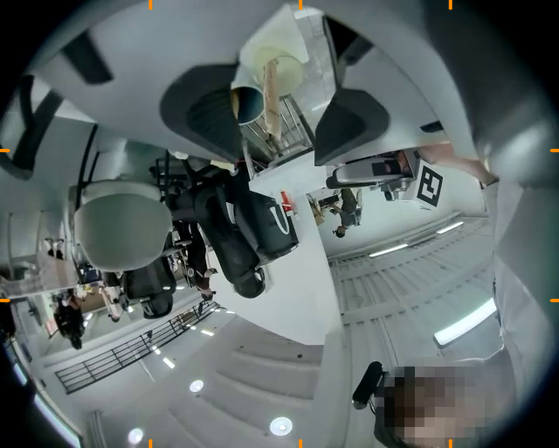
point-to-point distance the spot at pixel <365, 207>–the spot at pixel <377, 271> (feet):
6.8
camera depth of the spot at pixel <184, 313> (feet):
13.1
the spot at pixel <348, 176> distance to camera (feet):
0.6
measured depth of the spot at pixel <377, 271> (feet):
9.4
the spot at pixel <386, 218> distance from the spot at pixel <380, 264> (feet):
5.2
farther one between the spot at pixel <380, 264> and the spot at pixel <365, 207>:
spot at pixel <365, 207>
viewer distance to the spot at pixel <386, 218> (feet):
11.8
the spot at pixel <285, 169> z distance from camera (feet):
2.3
